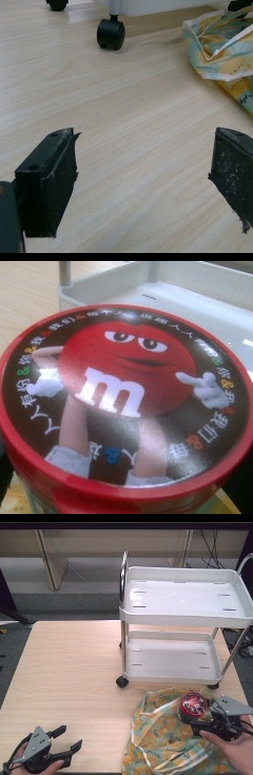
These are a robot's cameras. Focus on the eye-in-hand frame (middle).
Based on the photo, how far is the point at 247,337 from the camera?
0.319 m

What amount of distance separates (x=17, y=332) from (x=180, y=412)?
0.327m

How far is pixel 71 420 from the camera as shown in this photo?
59 millimetres

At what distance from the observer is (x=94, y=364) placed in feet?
0.236

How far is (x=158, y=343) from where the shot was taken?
82mm

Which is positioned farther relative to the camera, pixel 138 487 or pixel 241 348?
pixel 241 348

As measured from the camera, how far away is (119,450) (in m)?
0.056

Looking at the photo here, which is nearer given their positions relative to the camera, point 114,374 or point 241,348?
point 114,374

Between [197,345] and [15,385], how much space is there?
54 mm

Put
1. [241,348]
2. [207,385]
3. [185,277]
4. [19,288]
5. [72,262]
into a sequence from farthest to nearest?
[72,262] > [19,288] > [185,277] > [241,348] > [207,385]

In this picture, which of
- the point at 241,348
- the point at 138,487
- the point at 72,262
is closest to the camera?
the point at 138,487

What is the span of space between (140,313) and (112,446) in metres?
0.053

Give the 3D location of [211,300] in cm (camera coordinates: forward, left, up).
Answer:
(38.4, -11.1, 11.7)

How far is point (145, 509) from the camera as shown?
0.174 feet

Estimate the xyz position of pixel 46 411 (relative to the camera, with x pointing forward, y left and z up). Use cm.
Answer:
(6.0, 1.8, -0.6)

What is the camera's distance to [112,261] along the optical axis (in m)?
0.594

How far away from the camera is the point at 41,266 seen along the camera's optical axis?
53.0 cm

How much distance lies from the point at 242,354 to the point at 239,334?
0.121 feet

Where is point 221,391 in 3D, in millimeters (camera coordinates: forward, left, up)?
(73, -24, -1)

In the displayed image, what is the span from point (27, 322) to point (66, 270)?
0.123 m

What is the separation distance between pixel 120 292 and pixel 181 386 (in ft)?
1.039

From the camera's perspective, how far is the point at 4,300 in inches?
16.05

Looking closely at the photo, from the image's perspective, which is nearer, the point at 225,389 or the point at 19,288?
the point at 225,389
